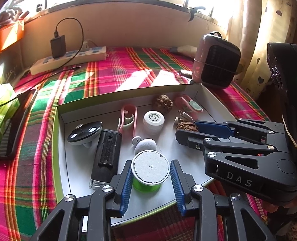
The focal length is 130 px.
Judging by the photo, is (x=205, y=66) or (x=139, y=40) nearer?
(x=205, y=66)

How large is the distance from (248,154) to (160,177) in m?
0.078

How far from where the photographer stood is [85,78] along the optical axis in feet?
0.817

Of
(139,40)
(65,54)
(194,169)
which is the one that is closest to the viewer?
(194,169)

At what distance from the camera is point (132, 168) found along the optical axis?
0.335 ft

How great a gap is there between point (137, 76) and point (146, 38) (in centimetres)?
28.9

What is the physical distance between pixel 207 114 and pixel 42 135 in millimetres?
276

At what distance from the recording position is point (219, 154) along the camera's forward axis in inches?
3.37

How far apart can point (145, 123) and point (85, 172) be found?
0.093m

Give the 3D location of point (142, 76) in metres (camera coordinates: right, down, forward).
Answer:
(-0.013, -0.099, 0.279)

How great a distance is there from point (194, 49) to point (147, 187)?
49.4 cm

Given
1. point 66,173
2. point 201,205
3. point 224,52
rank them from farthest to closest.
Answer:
point 224,52 → point 66,173 → point 201,205

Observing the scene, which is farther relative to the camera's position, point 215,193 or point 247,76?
point 247,76

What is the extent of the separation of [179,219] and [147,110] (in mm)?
156

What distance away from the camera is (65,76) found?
0.840 feet

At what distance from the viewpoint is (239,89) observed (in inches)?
14.16

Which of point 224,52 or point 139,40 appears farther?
point 139,40

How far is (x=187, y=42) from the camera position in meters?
0.486

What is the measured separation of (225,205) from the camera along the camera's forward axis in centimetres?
5.6

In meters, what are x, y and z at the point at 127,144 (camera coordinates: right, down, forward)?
(-0.025, 0.029, 0.154)

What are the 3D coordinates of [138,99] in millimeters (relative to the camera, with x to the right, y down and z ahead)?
(-15, -31, 189)

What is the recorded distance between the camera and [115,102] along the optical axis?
177mm

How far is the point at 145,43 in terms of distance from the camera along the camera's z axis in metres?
0.461
